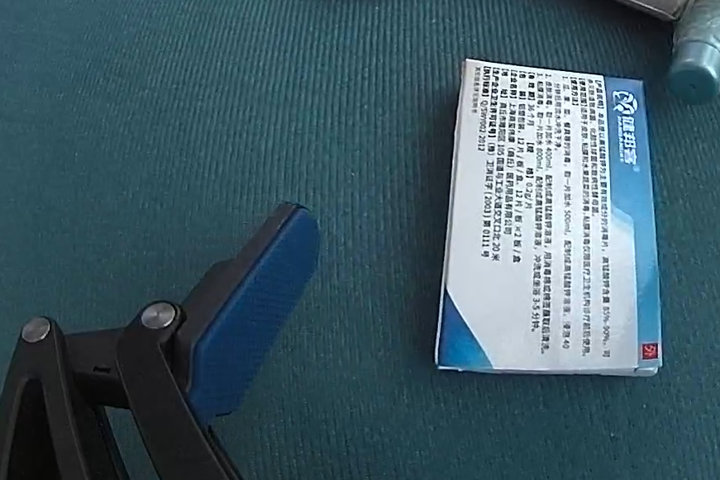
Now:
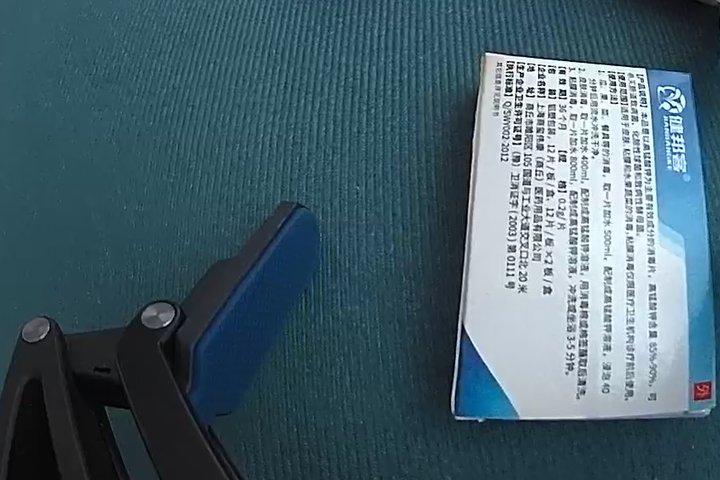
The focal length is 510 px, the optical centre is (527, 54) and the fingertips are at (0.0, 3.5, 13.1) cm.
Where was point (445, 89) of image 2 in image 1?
[429, 89]
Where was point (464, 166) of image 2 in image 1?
[446, 155]
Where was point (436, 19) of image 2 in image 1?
[422, 28]
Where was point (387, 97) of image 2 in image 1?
[378, 95]
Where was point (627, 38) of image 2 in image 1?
[590, 48]
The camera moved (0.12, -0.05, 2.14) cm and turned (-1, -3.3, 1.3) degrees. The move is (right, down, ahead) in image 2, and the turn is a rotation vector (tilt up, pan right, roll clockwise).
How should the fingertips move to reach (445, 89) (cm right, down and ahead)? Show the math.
Match in image 1: (429, 89)
Lens distortion: small
Without the rotation = (429, 89) rotated by (1, 3.3, -1.3) degrees = (460, 82)
Parallax in x = 460 - 445 = 15 px
Pixels from centre = 460 - 527 = -67 px
Depth = (focal length * move right - pixels from centre * move ahead) / parallax = (510 * 0.12 - (-67) * 2.14) / 15 = (61.2 - (-143.38)) / 15 = 204.58 / 15 = 13.6 cm
Right of the camera = (x - centre x) * depth / focal length = (445 - 527) * 13.6 / 510 = -2.2 cm
Down from the camera = (y - centre y) * depth / focal length = (89 - 54) * 13.6 / 510 = 0.9 cm
Offset = (right, down, depth) - fingertips = (-2.2, 0.9, 13.6) - (0.0, 3.5, 13.1) = (-2.2, -2.6, 0.5) cm
If I closed now, would that point be between the fingertips? no
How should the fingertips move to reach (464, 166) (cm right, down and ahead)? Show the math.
Match in image 1: (446, 155)
Lens distortion: small
Without the rotation = (446, 155) rotated by (1, 3.3, -1.3) degrees = (478, 147)
Parallax in y = 147 - 166 = -19 px
Pixels from centre = 147 - 54 = 93 px
Depth = (focal length * move down - pixels from centre * move ahead) / parallax = (510 * (-0.05) - 93 * 2.14) / (-19) = (-25.5 - 199.02) / (-19) = -224.52 / (-19) = 11.8 cm
Right of the camera = (x - centre x) * depth / focal length = (464 - 527) * 11.8 / 510 = -1.5 cm
Down from the camera = (y - centre y) * depth / focal length = (166 - 54) * 11.8 / 510 = 2.6 cm
Offset = (right, down, depth) - fingertips = (-1.5, 2.6, 11.8) - (0.0, 3.5, 13.1) = (-1.5, -0.9, -1.3) cm
If I closed now, would that point be between the fingertips? maybe
